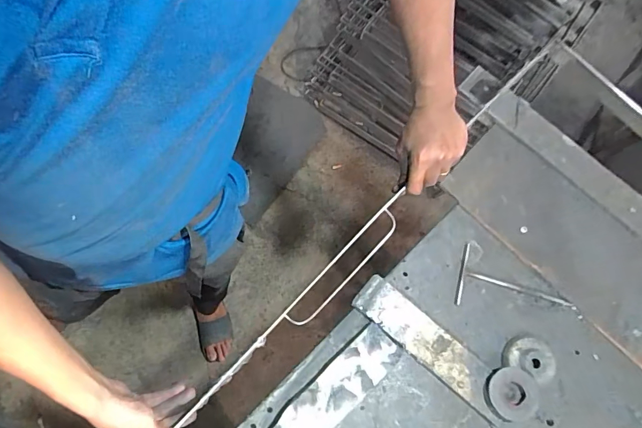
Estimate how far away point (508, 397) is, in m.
0.58
